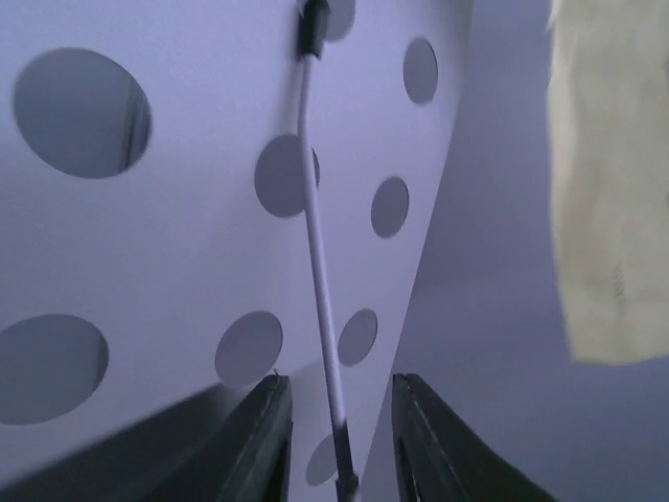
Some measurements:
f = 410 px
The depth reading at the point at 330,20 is 9.7 centimeters.
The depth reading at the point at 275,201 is 9.8 centimeters.
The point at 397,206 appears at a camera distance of 13.2 centimeters.
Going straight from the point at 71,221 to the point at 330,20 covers 7.3 centimeters.
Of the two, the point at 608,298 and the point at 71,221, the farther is the point at 608,298.
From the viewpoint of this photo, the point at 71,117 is 6.4 centimeters away.
